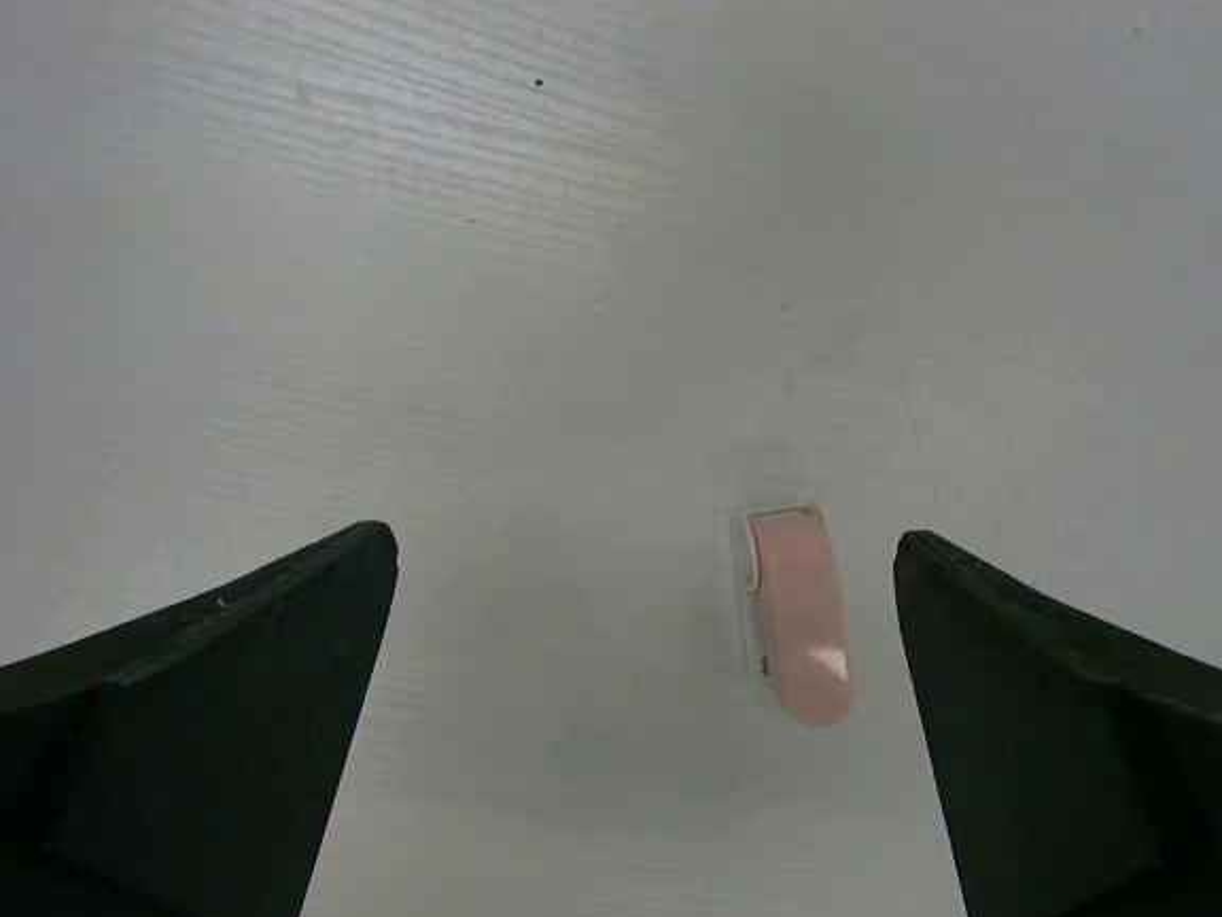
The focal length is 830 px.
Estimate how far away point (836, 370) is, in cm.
27.6
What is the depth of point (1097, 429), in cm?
29.5
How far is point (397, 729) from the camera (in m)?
0.27
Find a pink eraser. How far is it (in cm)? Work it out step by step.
Position in the image: (794, 557)
Opposite edges: (786, 512), (818, 724)
Apparent size = sqrt((818 - 786)^2 + (724 - 512)^2) = 214 px
Real size ≈ 6.4 cm
Depth = focal length * real size / apparent size = 830 * 6.4 / 214 = 24.8 cm
